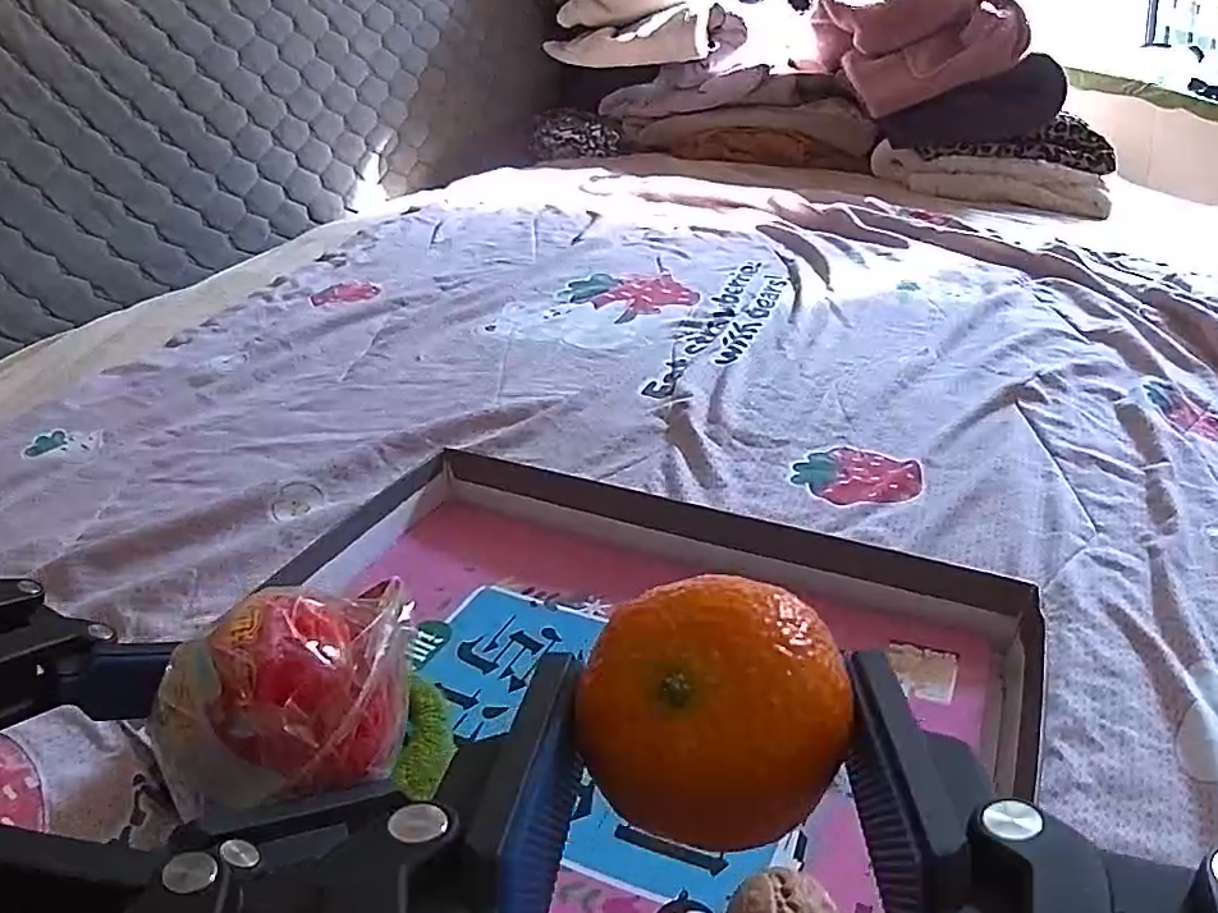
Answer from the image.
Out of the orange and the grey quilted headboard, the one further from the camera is the grey quilted headboard.
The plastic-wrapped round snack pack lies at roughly five inches from the camera.
